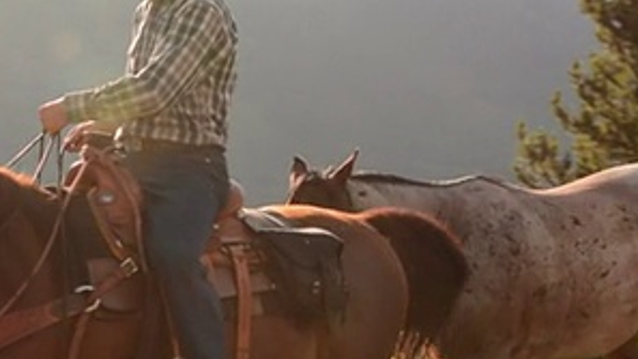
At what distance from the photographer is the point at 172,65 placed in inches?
183

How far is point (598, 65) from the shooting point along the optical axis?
20002 millimetres

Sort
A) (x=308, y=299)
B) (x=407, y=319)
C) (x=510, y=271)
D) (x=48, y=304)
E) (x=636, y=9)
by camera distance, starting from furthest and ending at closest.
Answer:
(x=636, y=9) → (x=510, y=271) → (x=407, y=319) → (x=308, y=299) → (x=48, y=304)

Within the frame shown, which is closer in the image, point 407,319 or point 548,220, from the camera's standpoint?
point 407,319

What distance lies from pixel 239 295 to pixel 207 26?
1.23 metres

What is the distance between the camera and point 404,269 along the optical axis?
20.7 feet

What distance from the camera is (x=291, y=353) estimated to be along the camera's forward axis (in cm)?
536

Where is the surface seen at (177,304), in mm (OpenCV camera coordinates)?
(-583, 514, 4641)

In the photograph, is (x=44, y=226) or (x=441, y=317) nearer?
(x=44, y=226)

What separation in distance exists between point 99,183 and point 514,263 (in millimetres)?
3850

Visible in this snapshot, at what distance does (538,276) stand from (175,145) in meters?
3.76

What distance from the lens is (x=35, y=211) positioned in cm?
474

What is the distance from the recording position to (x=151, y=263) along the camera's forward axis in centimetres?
467

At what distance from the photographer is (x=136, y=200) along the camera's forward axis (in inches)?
187

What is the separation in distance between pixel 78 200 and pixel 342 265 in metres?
1.47

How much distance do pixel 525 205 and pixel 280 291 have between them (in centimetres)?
337

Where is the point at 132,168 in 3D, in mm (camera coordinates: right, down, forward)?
(-820, -48, 4943)

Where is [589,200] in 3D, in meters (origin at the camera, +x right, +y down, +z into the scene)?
(1.97, 0.16, 8.61)

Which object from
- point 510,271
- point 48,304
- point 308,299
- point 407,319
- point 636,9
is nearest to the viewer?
point 48,304

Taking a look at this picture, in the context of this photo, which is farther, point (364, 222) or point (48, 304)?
point (364, 222)

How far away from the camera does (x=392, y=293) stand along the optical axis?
5.89 metres

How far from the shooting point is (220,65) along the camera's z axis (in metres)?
4.95

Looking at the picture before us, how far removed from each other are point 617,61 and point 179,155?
53.1 ft
